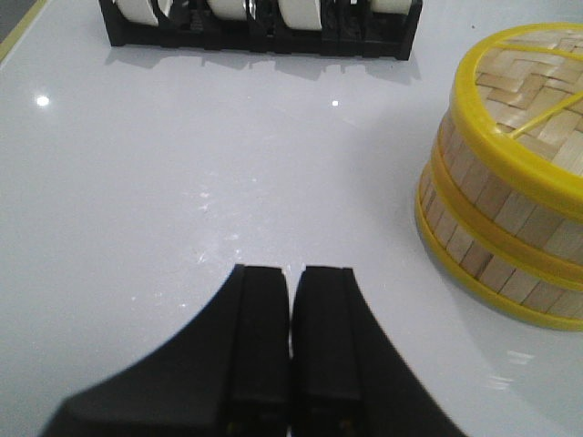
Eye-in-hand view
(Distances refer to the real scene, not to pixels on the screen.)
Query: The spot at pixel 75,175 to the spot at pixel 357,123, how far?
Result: That's roughly 30.9 cm.
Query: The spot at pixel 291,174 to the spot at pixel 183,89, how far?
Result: That's roughly 19.3 cm.
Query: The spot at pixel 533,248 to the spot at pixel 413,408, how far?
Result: That's roughly 28.5 cm.
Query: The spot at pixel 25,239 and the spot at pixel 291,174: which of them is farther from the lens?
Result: The spot at pixel 291,174 sits farther back.
